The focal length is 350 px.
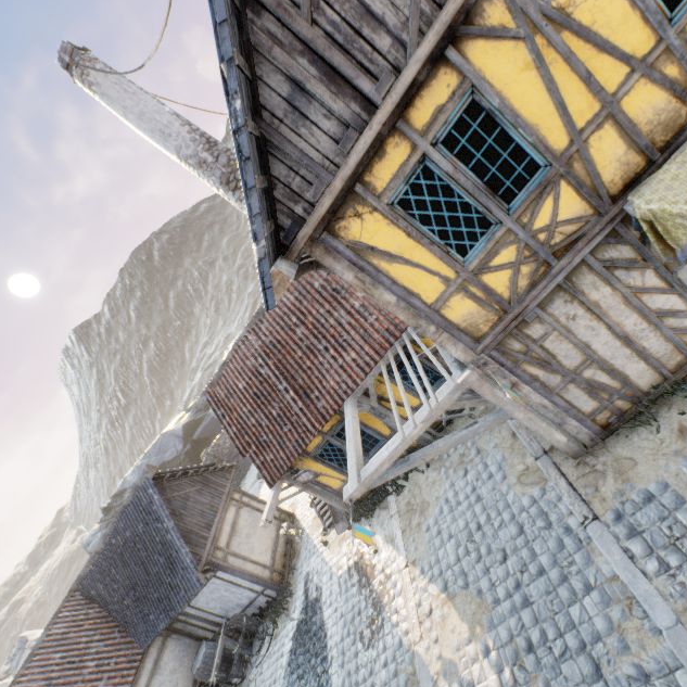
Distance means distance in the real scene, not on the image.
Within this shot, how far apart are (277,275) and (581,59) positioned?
12.9ft

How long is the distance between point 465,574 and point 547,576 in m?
1.68

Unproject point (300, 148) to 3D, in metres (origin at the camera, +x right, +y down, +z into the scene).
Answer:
(-0.46, -2.08, 3.71)

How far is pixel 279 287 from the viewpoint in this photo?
3.68 metres

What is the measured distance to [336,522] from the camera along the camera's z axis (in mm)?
11247

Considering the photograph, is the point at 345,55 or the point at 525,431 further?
the point at 525,431

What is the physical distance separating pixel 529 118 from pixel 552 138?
0.37 metres

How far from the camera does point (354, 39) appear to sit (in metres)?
3.34

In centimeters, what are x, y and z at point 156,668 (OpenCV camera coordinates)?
(-625, 1086, 1159)

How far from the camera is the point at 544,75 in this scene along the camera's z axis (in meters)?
3.69

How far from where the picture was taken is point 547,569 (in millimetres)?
5577

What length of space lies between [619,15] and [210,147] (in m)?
7.62

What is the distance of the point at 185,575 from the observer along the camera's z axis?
10.6 meters

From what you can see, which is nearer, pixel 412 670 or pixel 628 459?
pixel 628 459

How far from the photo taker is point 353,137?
11.9 ft

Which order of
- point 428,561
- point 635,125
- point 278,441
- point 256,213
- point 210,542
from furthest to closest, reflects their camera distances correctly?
point 210,542, point 278,441, point 428,561, point 635,125, point 256,213

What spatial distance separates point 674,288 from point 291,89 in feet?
18.2

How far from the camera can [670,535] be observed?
4.59 meters

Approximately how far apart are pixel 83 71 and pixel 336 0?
7.53 meters

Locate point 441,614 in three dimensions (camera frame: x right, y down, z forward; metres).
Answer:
(1.88, 5.23, 6.69)

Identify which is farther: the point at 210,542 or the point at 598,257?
the point at 210,542

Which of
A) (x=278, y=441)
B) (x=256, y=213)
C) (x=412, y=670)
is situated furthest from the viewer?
(x=278, y=441)

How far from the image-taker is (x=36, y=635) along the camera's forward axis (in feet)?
78.8
